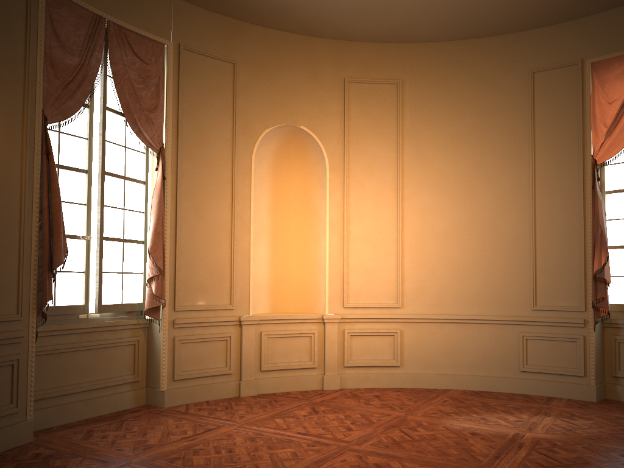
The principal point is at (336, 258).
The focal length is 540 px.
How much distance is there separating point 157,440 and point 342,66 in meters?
4.73

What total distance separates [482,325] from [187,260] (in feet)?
11.4

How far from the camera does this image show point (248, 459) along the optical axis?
12.8ft

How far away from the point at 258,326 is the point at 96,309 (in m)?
1.79

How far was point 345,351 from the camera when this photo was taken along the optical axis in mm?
6495

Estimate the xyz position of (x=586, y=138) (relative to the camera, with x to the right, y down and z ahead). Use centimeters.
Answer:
(277, -134, 600)

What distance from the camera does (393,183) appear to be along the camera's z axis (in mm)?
6665

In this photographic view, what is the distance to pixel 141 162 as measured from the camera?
5.59 metres

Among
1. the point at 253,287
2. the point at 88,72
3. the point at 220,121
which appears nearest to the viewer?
the point at 88,72

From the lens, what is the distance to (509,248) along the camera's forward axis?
6.37m

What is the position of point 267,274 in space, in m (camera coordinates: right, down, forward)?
(-0.86, 0.19, 6.70)

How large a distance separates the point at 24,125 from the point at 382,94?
4021mm

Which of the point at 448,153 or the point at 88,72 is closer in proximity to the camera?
the point at 88,72

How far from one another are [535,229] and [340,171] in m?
2.39

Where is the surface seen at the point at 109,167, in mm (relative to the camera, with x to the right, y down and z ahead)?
(-2180, -872, 5176)

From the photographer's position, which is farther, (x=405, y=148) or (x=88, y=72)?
(x=405, y=148)

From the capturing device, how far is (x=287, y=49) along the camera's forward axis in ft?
21.2

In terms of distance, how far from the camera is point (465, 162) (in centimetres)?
657

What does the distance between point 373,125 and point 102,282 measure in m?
3.63

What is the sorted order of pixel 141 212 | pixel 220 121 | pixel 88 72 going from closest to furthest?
pixel 88 72, pixel 141 212, pixel 220 121

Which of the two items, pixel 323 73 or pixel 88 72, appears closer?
pixel 88 72

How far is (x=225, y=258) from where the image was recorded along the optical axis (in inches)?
236

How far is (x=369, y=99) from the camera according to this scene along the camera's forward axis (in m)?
6.69
